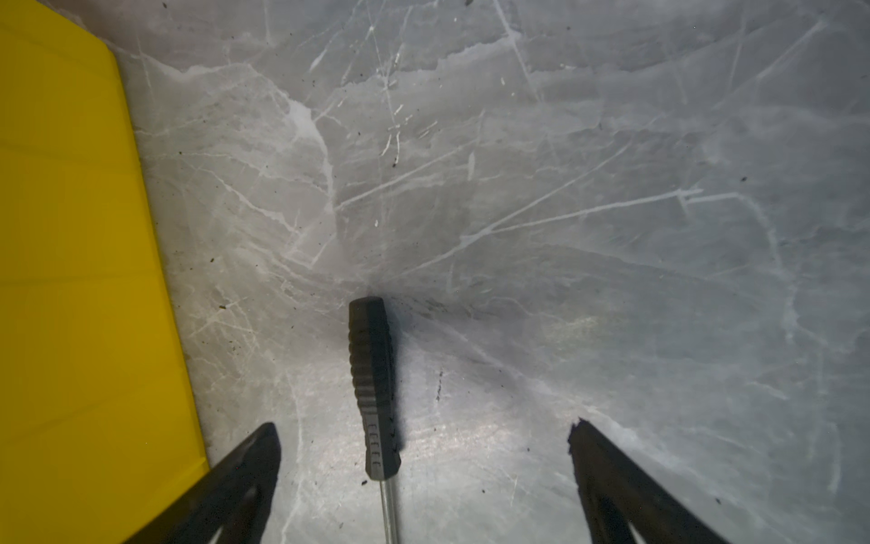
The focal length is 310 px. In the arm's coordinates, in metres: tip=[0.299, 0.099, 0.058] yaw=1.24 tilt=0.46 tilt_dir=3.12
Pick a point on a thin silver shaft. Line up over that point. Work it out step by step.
Thin silver shaft: pixel (388, 499)
Where the gripper would land: (438, 376)
Error right in the picture ~ -0.024 m
Error up in the picture ~ -0.056 m
Picture right, in the arm's axes = (cos(yaw), sin(yaw)) = (cos(1.24), sin(1.24)) = (0.325, 0.946)
Picture up, in the arm's axes = (-sin(yaw), cos(yaw)) = (-0.946, 0.325)
Move = error right * picture right + error up * picture up = -0.024 * (0.325, 0.946) + (-0.056) * (-0.946, 0.325) = (0.045, -0.041) m
Target = tip + move = (0.299, 0.099) + (0.045, -0.041) = (0.344, 0.058) m
Distance to move = sqrt(0.045**2 + (-0.041)**2) = 0.061 m
Lined up before moving (within 0.02 m)? 0.061 >= 0.02, so no
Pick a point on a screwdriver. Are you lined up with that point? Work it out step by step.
Screwdriver: pixel (373, 375)
Where the gripper would land: (438, 376)
Error right in the picture ~ -0.025 m
Error up in the picture ~ 0.006 m
Picture right, in the arm's axes = (cos(yaw), sin(yaw)) = (cos(1.24), sin(1.24)) = (0.325, 0.946)
Picture up, in the arm's axes = (-sin(yaw), cos(yaw)) = (-0.946, 0.325)
Move = error right * picture right + error up * picture up = -0.025 * (0.325, 0.946) + 0.006 * (-0.946, 0.325) = (-0.014, -0.022) m
Target = tip + move = (0.299, 0.099) + (-0.014, -0.022) = (0.285, 0.077) m
Distance to move = sqrt((-0.014)**2 + (-0.022)**2) = 0.026 m
Lined up (within 0.02 m)? 0.026 >= 0.02, so no
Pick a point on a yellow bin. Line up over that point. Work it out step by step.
Yellow bin: pixel (101, 439)
Where the gripper would land: (438, 376)
Error right in the picture ~ -0.120 m
Error up in the picture ~ -0.010 m
Picture right, in the arm's axes = (cos(yaw), sin(yaw)) = (cos(1.24), sin(1.24)) = (0.325, 0.946)
Picture up, in the arm's axes = (-sin(yaw), cos(yaw)) = (-0.946, 0.325)
Move = error right * picture right + error up * picture up = -0.120 * (0.325, 0.946) + (-0.010) * (-0.946, 0.325) = (-0.030, -0.117) m
Target = tip + move = (0.299, 0.099) + (-0.030, -0.117) = (0.269, -0.018) m
Distance to move = sqrt((-0.030)**2 + (-0.117)**2) = 0.121 m
Lined up before moving (within 0.02 m)? 0.121 >= 0.02, so no
